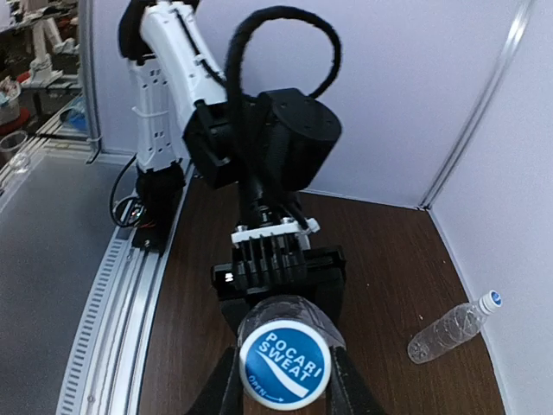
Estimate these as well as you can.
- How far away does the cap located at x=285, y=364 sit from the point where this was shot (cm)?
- 7.3 cm
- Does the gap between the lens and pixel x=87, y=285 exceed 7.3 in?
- yes
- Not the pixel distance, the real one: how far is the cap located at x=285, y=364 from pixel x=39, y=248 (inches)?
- 24.5 in
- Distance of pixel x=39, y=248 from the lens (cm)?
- 45.2 cm
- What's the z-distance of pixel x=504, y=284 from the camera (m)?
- 0.533 m
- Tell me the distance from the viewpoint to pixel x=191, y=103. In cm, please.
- 27.5 cm
